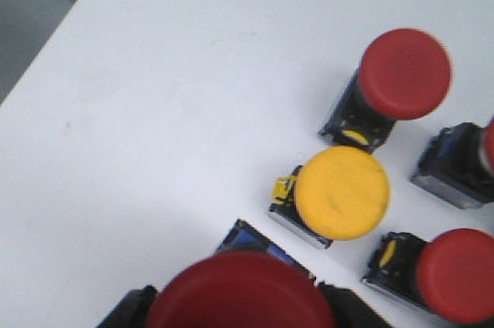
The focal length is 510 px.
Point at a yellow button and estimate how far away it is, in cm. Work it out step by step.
Pixel: (342, 189)
Edges: (295, 192), (388, 192)
Apparent span = 388 - 295 = 93 px
True span ≈ 3.7 cm
Depth = focal length × true span / apparent span = 510 × 3.7 / 93 = 20.3 cm
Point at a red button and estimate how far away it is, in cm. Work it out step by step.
Pixel: (405, 66)
Edges: (372, 107), (437, 42)
Apparent span = √((437 - 372)² + (107 - 42)²) = 92 px
True span ≈ 3.8 cm
Depth = focal length × true span / apparent span = 510 × 3.8 / 92 = 21.1 cm
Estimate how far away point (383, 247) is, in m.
0.260
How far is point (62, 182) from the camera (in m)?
0.271
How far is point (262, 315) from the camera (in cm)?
10.0
